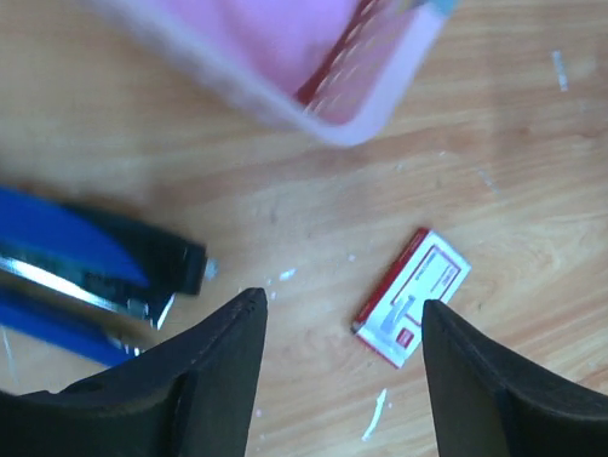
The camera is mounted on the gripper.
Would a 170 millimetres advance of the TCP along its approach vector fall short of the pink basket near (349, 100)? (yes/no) no
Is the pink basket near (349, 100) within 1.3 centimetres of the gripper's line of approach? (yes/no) no
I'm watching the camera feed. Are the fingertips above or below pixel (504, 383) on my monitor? above
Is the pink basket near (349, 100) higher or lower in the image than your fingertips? higher
